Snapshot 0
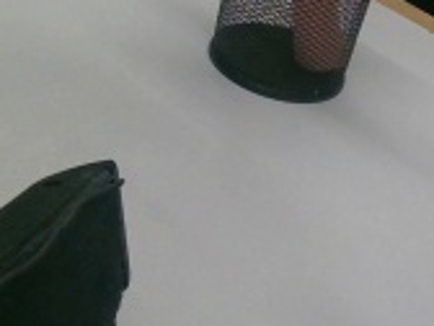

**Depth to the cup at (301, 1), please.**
approx. 27.6 centimetres

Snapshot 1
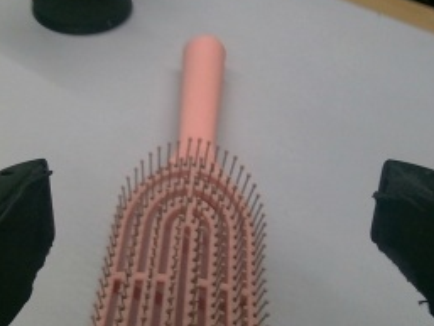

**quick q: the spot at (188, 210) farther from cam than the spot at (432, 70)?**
no

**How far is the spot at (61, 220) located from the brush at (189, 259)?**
approx. 7.0 centimetres

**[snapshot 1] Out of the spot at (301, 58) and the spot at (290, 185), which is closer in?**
the spot at (290, 185)

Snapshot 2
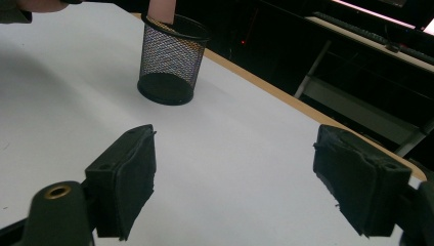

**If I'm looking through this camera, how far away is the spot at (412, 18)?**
approx. 118.6 centimetres

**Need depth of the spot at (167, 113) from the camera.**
approx. 29.2 centimetres

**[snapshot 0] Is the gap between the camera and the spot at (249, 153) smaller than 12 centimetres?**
no

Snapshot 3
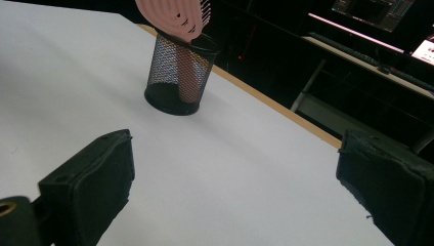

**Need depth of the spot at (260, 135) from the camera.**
approx. 34.5 centimetres

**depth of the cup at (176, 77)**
approx. 28.0 centimetres

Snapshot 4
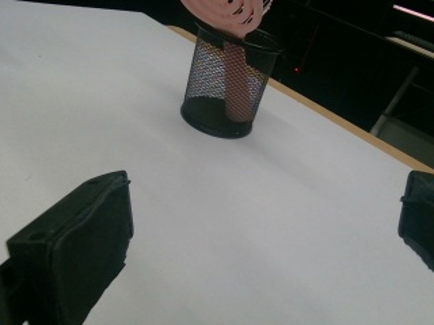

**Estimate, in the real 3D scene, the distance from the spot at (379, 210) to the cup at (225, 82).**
approx. 19.4 centimetres

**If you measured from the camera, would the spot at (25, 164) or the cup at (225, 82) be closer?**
the spot at (25, 164)

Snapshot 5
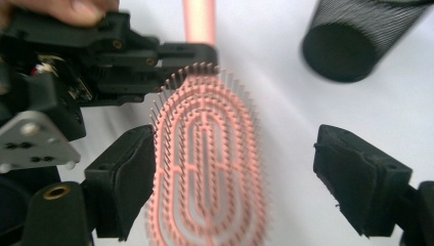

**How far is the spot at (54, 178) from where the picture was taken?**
approx. 20.9 centimetres

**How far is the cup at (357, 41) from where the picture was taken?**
approx. 19.2 centimetres

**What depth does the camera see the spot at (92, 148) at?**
approx. 22.4 centimetres

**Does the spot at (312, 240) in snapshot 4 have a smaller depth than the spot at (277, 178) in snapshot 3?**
yes

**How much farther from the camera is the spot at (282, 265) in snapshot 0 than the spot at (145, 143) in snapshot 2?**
13.1 centimetres

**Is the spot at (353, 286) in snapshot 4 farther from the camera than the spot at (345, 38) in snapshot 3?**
no

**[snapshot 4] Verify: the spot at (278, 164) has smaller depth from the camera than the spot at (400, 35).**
yes

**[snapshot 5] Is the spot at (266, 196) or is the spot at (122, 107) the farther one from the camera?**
the spot at (122, 107)

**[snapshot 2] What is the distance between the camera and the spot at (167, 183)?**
approx. 20.9 centimetres

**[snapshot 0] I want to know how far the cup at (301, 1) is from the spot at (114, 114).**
approx. 10.5 centimetres

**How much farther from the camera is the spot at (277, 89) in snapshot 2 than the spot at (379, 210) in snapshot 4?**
23.5 centimetres

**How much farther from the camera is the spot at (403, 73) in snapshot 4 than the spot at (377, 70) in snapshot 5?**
113.9 centimetres

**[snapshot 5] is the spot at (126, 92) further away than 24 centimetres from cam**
no

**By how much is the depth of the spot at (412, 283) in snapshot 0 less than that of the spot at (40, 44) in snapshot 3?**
11.4 centimetres

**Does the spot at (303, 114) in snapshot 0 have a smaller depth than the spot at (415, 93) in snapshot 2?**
yes

